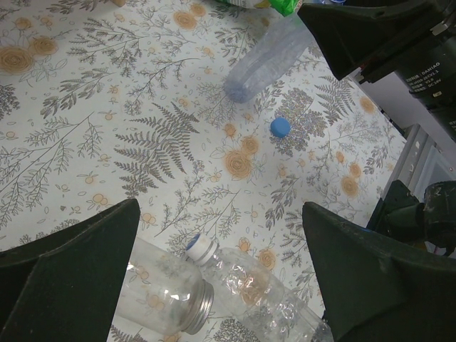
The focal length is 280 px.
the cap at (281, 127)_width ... 3 cm
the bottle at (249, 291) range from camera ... 36 cm
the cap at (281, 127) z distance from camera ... 46 cm
